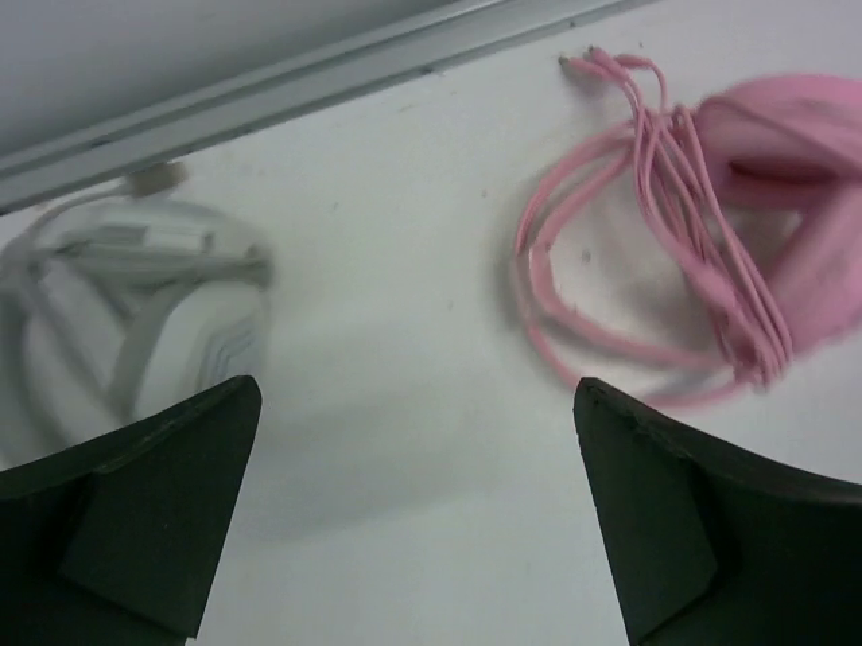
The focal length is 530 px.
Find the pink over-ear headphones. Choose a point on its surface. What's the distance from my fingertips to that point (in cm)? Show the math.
Where the fingertips would meet: at (413, 388), depth ~ 14.9 cm
Pink over-ear headphones: at (773, 141), depth ~ 27.3 cm
Forward = object depth - fingertip depth = 27.3 - 14.9 = 12.4 cm
Right of the fingertips ~ 18.4 cm
Down from the fingertips ~ -11.5 cm
Total distance = sqrt(forward**2 + right**2 + down**2) = sqrt(12.4**2 + 18.4**2 + (-11.5)**2) = 25.0 cm
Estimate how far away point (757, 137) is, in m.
0.277
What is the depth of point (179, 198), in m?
0.388
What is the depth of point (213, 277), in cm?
30.1
